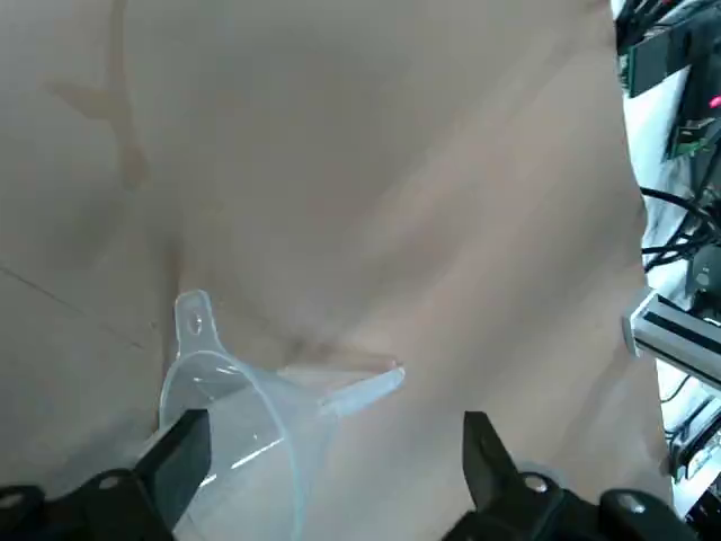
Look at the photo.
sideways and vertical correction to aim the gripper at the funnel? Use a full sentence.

To face the funnel head-on, the hand should translate 0.040 m to the left and 0.036 m down.

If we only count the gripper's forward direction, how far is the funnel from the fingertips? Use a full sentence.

Along the tool axis, the funnel sits beyond the tool tip by 0.067 m.

